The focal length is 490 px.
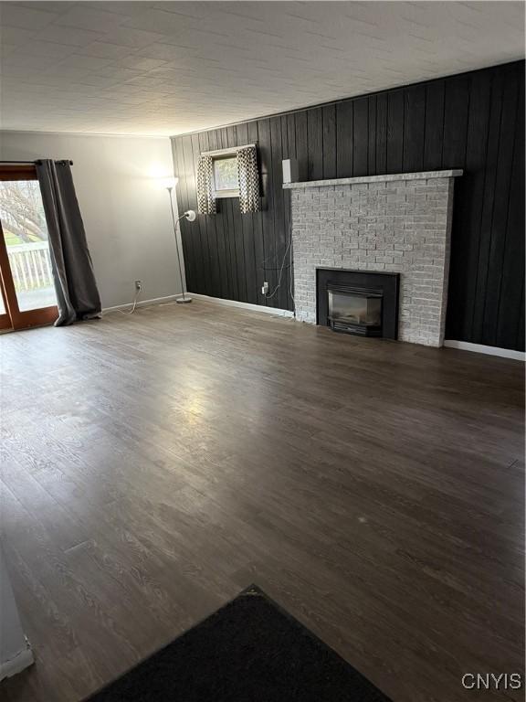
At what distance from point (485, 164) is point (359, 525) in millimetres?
3321

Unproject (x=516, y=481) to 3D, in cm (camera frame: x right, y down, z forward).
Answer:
(134, 69, 262)

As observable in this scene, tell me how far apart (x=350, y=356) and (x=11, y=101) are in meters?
3.73

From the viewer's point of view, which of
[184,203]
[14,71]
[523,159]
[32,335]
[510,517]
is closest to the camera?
[510,517]

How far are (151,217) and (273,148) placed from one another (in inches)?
94.6

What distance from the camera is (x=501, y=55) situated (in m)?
3.59

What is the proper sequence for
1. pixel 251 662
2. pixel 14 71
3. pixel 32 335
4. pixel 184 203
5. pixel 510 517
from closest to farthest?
pixel 251 662, pixel 510 517, pixel 14 71, pixel 32 335, pixel 184 203

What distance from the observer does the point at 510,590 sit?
75.7 inches

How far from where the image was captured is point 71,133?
20.8 feet

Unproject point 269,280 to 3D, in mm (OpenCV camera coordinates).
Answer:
(89, -919, 6414)

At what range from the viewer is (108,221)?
6973mm

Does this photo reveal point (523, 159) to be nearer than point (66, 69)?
No

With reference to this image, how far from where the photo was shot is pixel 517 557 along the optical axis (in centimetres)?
209

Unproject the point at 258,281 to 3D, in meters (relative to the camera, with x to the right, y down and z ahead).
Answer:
(-0.05, -0.93, 6.57)

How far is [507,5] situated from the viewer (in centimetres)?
250

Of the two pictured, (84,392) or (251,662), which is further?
(84,392)

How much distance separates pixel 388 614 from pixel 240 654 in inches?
22.2

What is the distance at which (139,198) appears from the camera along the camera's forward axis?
23.7ft

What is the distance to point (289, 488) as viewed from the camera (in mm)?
2650

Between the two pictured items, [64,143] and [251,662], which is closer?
[251,662]

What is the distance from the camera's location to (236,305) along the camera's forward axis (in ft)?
23.1

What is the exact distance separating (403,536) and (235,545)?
0.77 metres

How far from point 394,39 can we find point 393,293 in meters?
2.41
